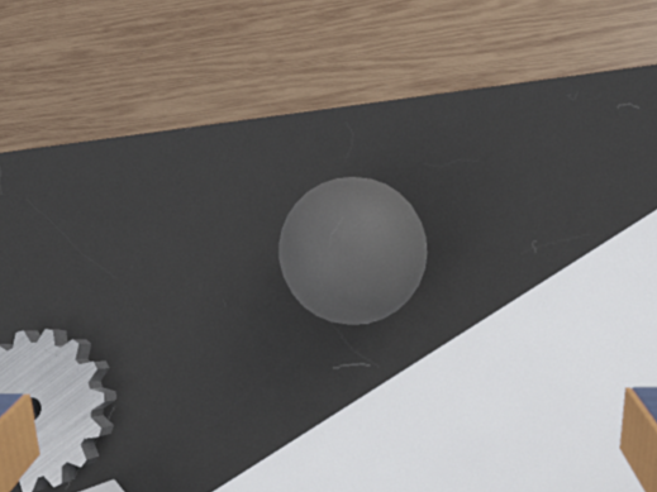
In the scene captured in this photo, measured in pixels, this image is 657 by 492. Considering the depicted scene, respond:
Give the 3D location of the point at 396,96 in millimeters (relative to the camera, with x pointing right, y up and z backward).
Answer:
(126, 275, -1188)

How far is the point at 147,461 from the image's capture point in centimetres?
23.3

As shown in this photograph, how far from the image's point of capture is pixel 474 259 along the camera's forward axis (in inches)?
8.48

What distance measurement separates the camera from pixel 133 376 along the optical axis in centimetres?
23.8

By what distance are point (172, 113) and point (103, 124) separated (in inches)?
5.79

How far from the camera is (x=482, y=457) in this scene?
20.6cm

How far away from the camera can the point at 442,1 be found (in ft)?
3.916

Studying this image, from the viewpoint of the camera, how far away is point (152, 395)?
0.236 m

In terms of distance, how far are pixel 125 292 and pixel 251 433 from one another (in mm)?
69

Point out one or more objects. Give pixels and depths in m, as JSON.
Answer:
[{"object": "gear", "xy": [58, 396], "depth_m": 0.236}, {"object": "ball", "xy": [352, 251], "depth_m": 0.180}]

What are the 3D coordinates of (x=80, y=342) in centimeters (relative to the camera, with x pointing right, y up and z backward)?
(-8.7, -3.4, -23.9)

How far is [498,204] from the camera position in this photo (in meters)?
0.216

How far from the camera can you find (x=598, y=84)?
214 mm

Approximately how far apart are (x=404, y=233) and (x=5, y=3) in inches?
59.61

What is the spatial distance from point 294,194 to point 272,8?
1.137 metres
